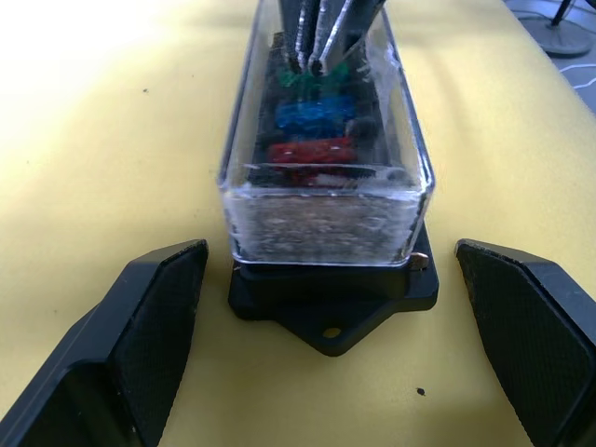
- Between the surface at [154, 225] and the surface at [283, 432], which is at greater depth? Use a full sentence.
- Between the surface at [154, 225] and the surface at [283, 432], the object deeper in the scene is the surface at [154, 225].
- For this photo, is the surface at [474, 97] or the surface at [161, 224] closer to the camera? Use a full sentence.
- Of the surface at [474, 97] and the surface at [161, 224], the lower depth value goes to the surface at [161, 224].
- I'd like the distance from the camera to the surface at [157, 277]. Use a full sentence.
- The camera is separated from the surface at [157, 277] by 7.3 cm.
- Which is further into the scene, the surface at [580, 197] or the surface at [130, 419]? Use a full sentence.
- As for the surface at [580, 197] and the surface at [130, 419], the farther away is the surface at [580, 197].
